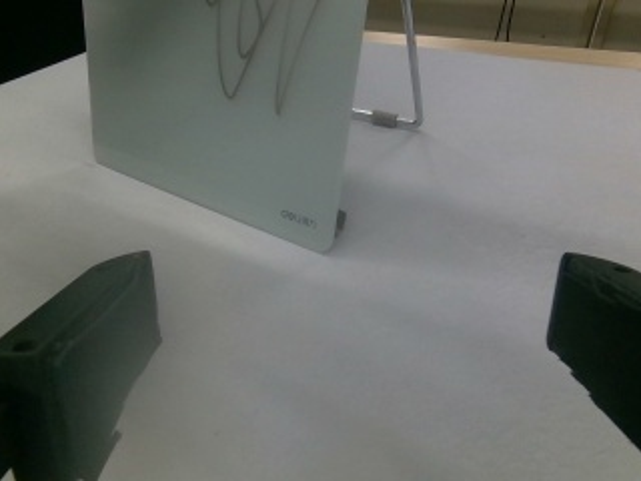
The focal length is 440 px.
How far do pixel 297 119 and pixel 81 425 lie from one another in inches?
6.71

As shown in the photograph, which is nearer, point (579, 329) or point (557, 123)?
point (579, 329)

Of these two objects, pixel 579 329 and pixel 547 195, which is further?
pixel 547 195

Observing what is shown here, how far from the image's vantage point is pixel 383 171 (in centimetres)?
27.0

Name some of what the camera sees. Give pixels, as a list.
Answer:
- thin wire stand (387,117)

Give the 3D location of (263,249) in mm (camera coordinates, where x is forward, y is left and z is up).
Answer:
(225, 30, -5)

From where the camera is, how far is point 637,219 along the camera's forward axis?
0.216m

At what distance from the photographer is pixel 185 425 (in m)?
0.155

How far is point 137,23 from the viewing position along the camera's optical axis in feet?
0.822

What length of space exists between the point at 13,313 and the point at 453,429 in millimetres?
205

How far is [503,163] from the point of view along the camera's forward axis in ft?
0.870

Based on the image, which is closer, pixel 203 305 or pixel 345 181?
pixel 203 305

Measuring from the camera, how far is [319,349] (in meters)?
0.175

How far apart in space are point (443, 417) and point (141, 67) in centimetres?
24.9

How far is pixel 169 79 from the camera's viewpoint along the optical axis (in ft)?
0.812

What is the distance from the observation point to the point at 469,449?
0.140 metres

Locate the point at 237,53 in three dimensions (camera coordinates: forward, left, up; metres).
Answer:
(0.216, 0.042, 0.094)

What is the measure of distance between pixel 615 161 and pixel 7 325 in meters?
0.337
